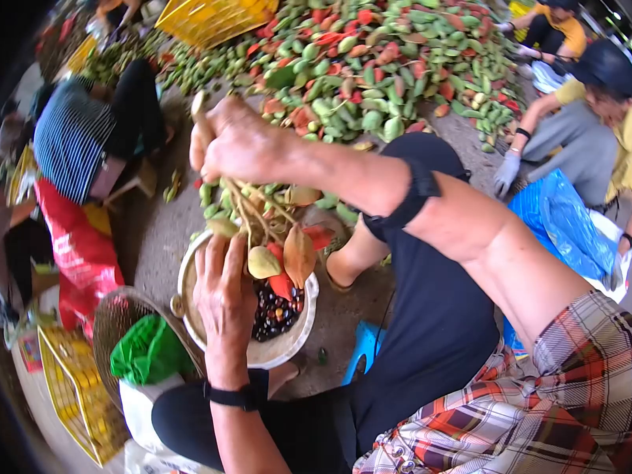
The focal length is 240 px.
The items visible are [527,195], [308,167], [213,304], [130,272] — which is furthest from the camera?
[130,272]

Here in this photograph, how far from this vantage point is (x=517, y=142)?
626 millimetres

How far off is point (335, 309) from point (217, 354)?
1.654 ft

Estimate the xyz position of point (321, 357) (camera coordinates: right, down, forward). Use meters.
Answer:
(0.010, 0.358, 0.660)

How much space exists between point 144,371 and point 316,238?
1.885 ft

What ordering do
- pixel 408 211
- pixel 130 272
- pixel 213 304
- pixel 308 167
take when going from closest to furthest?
pixel 308 167 → pixel 408 211 → pixel 213 304 → pixel 130 272

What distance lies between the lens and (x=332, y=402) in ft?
1.046

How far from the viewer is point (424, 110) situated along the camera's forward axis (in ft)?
2.604

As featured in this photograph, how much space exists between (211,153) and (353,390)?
0.359 meters

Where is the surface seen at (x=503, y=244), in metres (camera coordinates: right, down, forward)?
(0.177, 0.007, 0.181)

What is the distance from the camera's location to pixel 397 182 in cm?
18.7

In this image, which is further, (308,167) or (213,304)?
(213,304)

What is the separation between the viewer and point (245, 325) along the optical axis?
0.864 ft

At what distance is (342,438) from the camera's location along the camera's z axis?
0.884 ft

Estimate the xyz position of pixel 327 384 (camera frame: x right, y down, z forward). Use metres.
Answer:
(0.025, 0.464, 0.668)

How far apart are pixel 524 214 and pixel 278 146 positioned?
78.5 cm

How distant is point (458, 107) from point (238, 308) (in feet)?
3.455

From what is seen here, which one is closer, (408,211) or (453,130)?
(408,211)

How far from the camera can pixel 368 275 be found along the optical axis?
28.32 inches

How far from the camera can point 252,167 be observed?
0.583ft

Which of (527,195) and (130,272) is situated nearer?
(527,195)

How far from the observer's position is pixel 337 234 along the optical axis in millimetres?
680

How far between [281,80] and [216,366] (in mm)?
850
